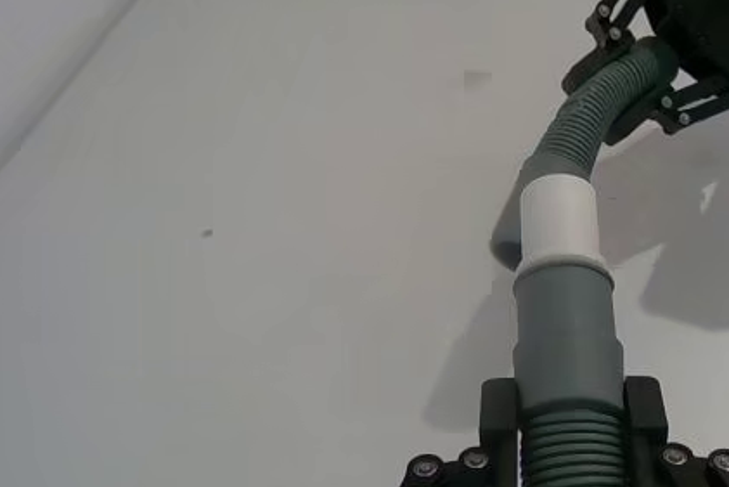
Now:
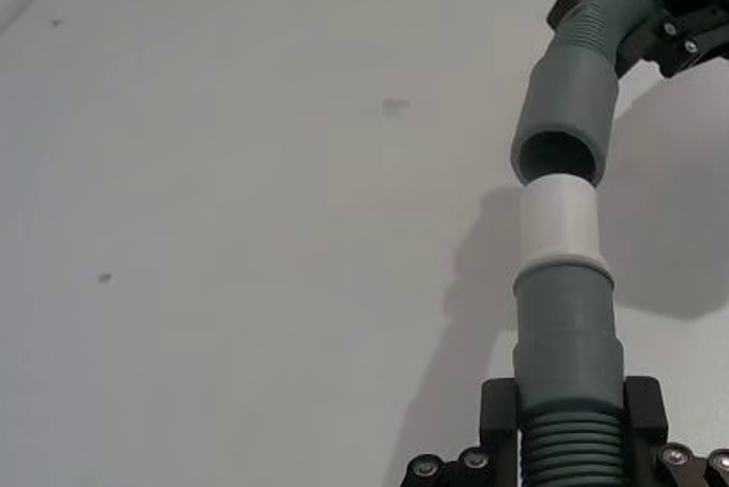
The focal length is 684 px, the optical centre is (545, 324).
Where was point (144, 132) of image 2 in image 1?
[252, 101]
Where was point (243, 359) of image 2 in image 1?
[317, 321]
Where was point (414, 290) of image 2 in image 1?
[471, 266]
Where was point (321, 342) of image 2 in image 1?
[384, 310]
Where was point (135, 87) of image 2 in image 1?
[247, 56]
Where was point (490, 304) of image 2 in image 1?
hidden
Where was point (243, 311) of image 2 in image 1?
[321, 277]
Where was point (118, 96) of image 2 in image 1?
[232, 65]
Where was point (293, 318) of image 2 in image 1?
[363, 286]
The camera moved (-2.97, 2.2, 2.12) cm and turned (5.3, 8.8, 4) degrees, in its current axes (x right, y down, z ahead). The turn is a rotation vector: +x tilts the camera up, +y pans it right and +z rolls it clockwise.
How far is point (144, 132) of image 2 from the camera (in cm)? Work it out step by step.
Same point in image 1: (252, 101)
Lens distortion: small
With the camera's turn undone = (252, 101) rotated by (-5.3, -8.8, -4) degrees = (113, 179)
Disparity in y = 179 - 132 = 47 px
Pixels from centre = 179 - 324 = -145 px
Depth = (focal length × move down - pixels from centre × move ahead) / disparity = (684 × 2.2 - (-145) × 2.12) / 47 = (1504.8 - (-307.4)) / 47 = 1812.2 / 47 = 38.6 cm
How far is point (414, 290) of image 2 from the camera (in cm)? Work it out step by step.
Same point in image 1: (471, 266)
Lens distortion: small
With the camera's turn undone = (471, 266) rotated by (-5.3, -8.8, -4) degrees = (361, 338)
Disparity in x = 361 - 414 = -53 px
Pixels from centre = 361 - 545 = -184 px
Depth = (focal length × move right - pixels from centre × move ahead) / disparity = (684 × (-2.97) - (-184) × 2.12) / (-53) = (-2031.48 - (-390.08)) / (-53) = -1641.4 / (-53) = 31.0 cm
